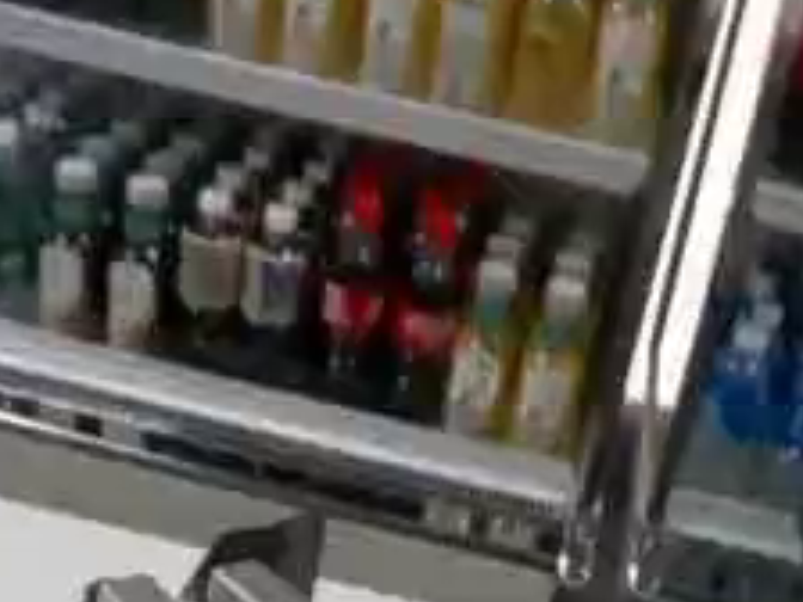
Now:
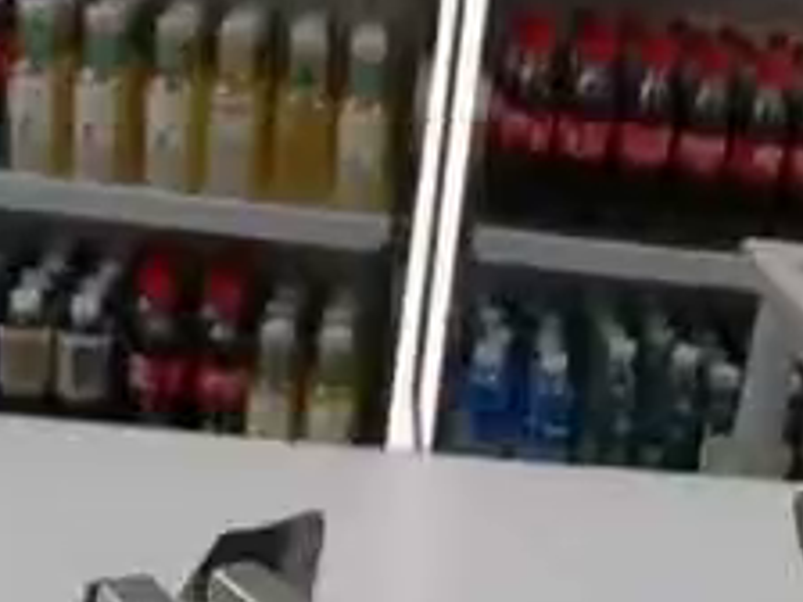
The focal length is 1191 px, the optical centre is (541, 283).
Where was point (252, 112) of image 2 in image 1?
[494, 6]
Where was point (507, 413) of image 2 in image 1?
[764, 415]
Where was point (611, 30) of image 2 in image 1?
out of view
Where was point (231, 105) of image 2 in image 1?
out of view
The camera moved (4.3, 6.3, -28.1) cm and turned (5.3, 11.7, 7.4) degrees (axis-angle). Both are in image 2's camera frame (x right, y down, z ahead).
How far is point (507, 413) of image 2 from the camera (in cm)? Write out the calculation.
Match in image 1: (764, 415)
Lens distortion: small
Corrected for the turn = (764, 415) rotated by (-5.3, -11.7, -7.4) degrees = (542, 510)
Shift in y = 510 − 413 = 97 px
Pixels from centre = 510 − 283 = 227 px
Depth = (focal length × move down − pixels from centre × move ahead) ÷ shift = (1191 × 6.3 − 227 × (-28.1)) ÷ 97 = (7503.3 − (-6378.7)) ÷ 97 = 13882 ÷ 97 = 143.1 cm
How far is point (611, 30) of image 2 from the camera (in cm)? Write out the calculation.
Match in image 1: out of view, so can't triangulate
Depth ≈ 142.2 cm
